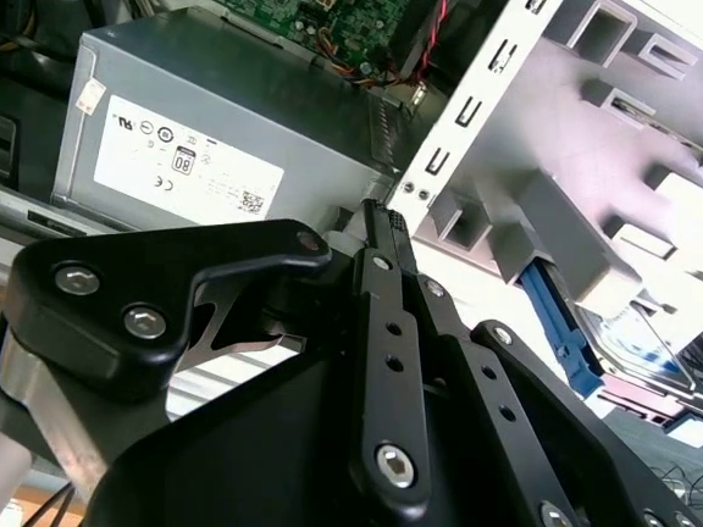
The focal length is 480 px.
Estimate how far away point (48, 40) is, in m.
0.326
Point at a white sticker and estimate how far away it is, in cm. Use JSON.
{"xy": [165, 165], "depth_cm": 21.3}
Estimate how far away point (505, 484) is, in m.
0.068
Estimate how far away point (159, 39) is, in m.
0.220
